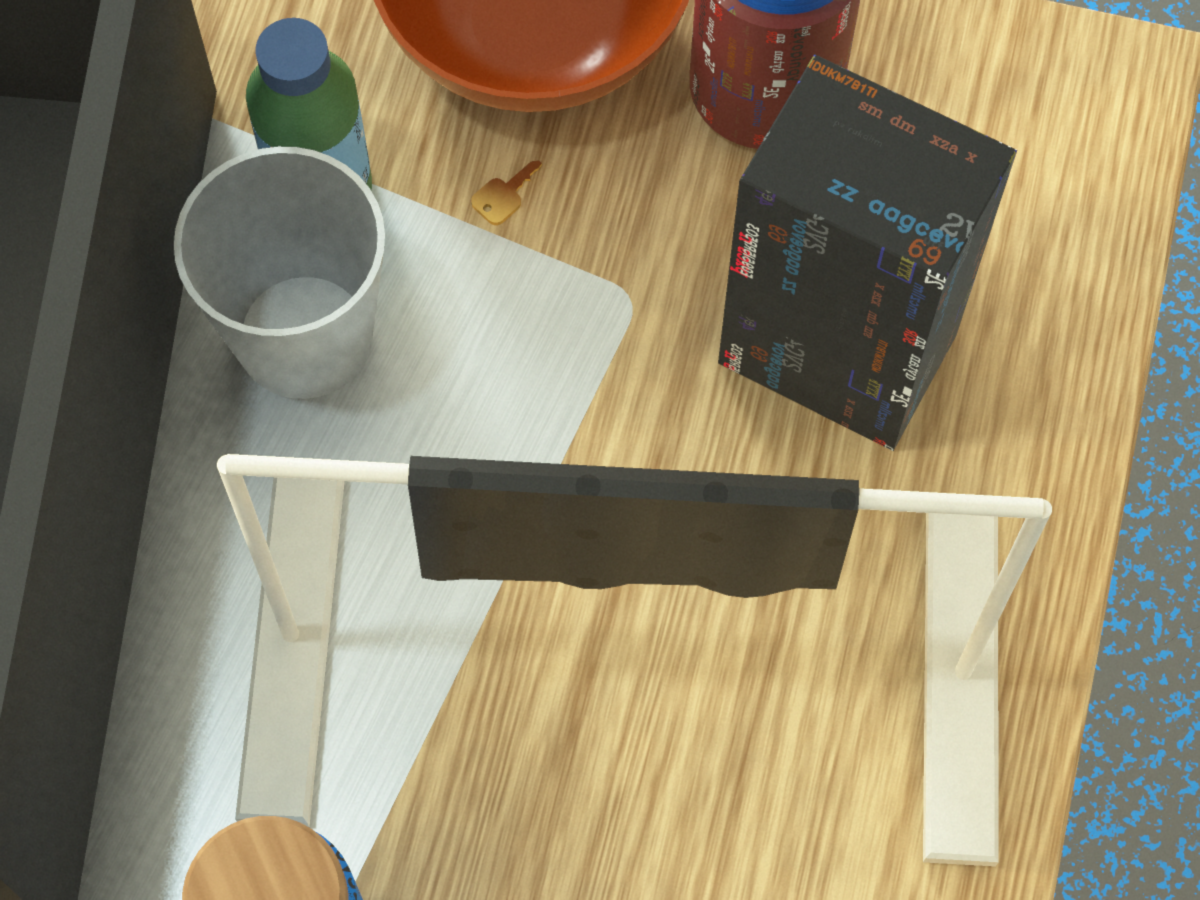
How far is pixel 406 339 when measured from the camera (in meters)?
1.122

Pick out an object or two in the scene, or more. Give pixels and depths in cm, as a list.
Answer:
- key (502,195): 114.6 cm
- cup (285,266): 111.9 cm

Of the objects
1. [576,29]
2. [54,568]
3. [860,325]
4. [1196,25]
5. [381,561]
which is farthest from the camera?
[1196,25]

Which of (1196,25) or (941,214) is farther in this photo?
(1196,25)

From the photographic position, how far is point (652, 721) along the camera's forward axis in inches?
41.63

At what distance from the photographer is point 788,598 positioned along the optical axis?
107.8 centimetres

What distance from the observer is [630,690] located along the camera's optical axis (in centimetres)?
106.2

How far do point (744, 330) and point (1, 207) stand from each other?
0.348 metres

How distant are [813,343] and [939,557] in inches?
4.30

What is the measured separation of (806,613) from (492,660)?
13.6 cm

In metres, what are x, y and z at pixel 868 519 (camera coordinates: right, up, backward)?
(0.117, -0.030, -1.091)

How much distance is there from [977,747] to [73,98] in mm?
507

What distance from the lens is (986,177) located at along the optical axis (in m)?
0.955

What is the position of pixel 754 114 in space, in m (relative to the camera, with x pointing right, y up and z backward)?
(0.069, 0.151, -1.123)

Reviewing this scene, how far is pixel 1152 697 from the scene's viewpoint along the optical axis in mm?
1721

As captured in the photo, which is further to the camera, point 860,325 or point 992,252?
point 992,252

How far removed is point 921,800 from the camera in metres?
1.045

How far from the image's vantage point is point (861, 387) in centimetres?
106.1
